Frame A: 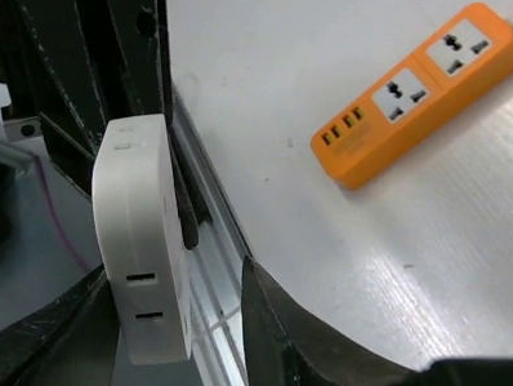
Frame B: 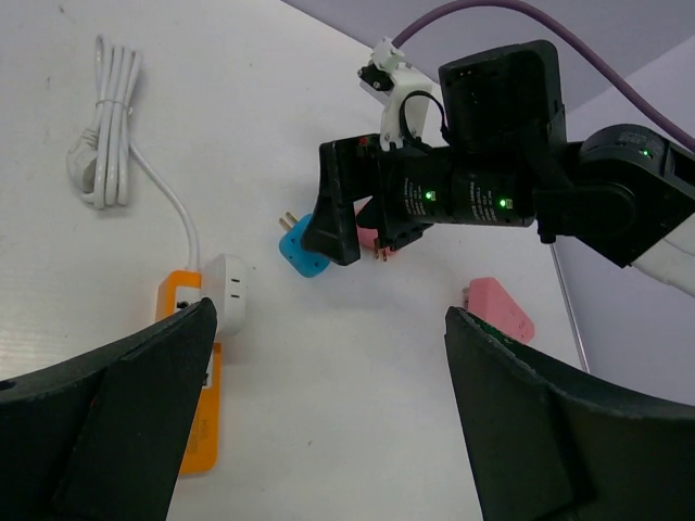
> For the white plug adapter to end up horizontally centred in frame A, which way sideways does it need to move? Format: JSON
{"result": "right"}
